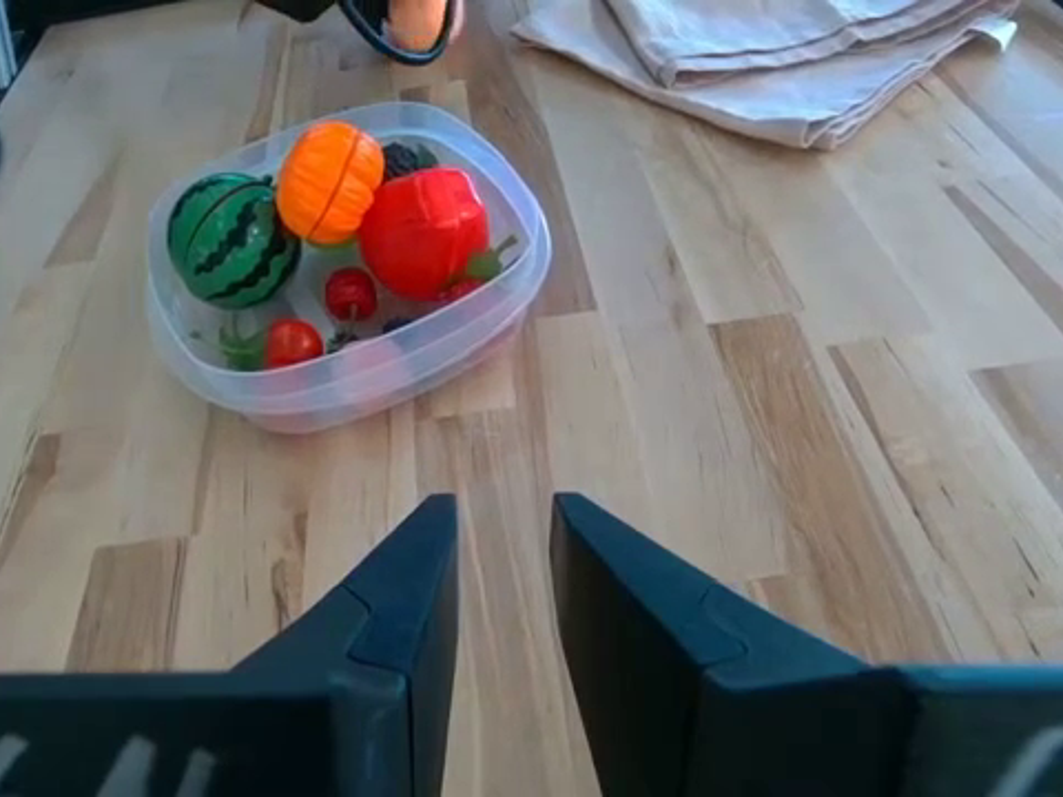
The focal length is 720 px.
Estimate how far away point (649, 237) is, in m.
0.349
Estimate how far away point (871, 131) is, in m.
0.379
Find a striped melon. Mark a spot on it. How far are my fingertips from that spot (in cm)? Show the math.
Where the fingertips would meet: pixel (517, 525), depth ≈ 10.9 cm
Striped melon: pixel (233, 246), depth ≈ 30.0 cm
Forward = object depth - fingertip depth = 30.0 - 10.9 = 19.1 cm
Right of the fingertips ≈ -10.0 cm
Down from the fingertips ≈ -8.4 cm
Distance = sqrt(forward^2 + right^2 + down^2) = sqrt(19.1^2 + (-10.0)^2 + (-8.4)^2) = 23.1 cm
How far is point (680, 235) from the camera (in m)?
0.347
